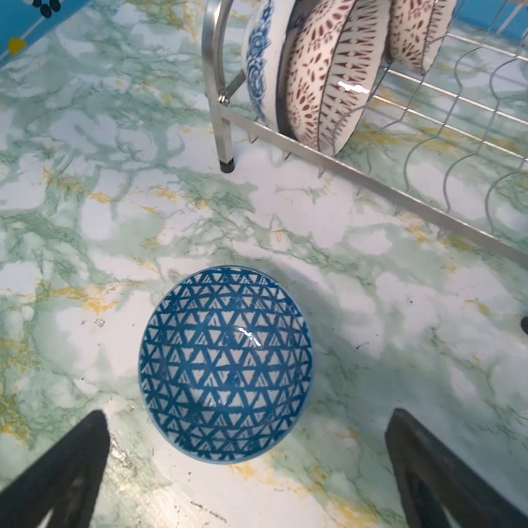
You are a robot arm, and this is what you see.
Q1. Jaw opening for the blue triangle-patterned bowl (m)? Leave out the unit.
A1. 0.115

Q2. If I drew a straight line from the blue triangle-patterned bowl at (226,361) to the dish rack at (486,137), how long would it be (m)? Leave out the unit.
A2. 0.363

Q3. So which is further, the blue triangle-patterned bowl or the dish rack?
A3. dish rack

